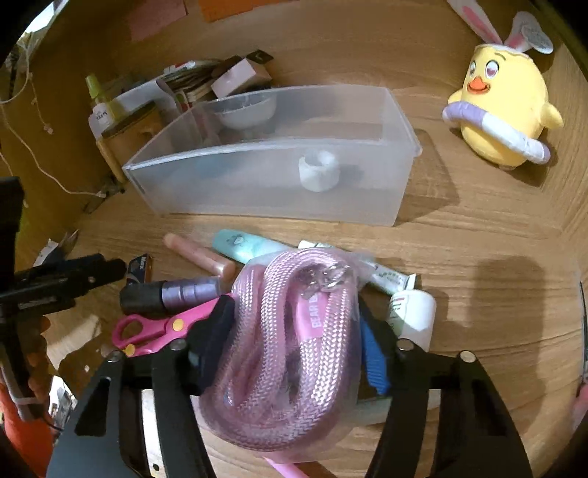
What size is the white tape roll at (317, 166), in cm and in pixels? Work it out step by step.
True size: about 2.7 cm
Edges: (299, 173), (339, 169)
Size in the image = sqrt((339 - 299)^2 + (173 - 169)^2) = 40 px
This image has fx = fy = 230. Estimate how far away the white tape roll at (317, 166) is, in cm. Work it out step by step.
Distance = focal length * true size / size in the image = 230 * 2.7 / 40 = 15.5 cm
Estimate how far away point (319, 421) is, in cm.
6.8
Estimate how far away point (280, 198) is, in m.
0.175
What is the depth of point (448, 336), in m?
0.111
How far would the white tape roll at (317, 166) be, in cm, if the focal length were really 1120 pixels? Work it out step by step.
Distance = focal length * true size / size in the image = 1120 * 2.7 / 40 = 75.6 cm
